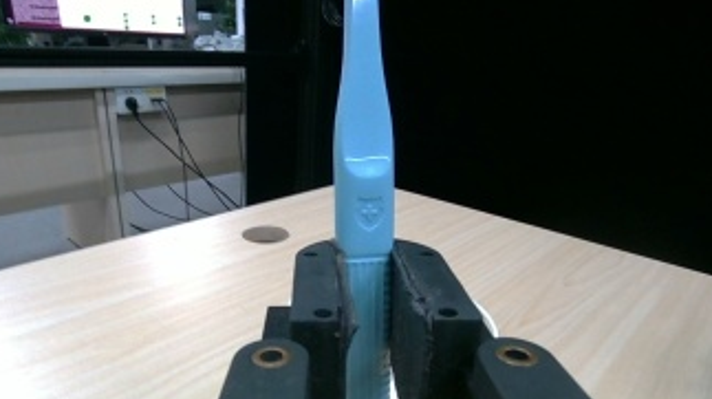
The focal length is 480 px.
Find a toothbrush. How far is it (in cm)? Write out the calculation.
Location: (362, 146)
Edge pixels: (336, 241), (391, 241)
Size in pixels = 391 - 336 = 55 px
True size ~ 1.1 cm
Depth = focal length * true size / size in pixels = 480 * 1.1 / 55 = 9.6 cm
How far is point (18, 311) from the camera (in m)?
0.336
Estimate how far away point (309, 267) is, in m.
0.093
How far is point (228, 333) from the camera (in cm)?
32.5
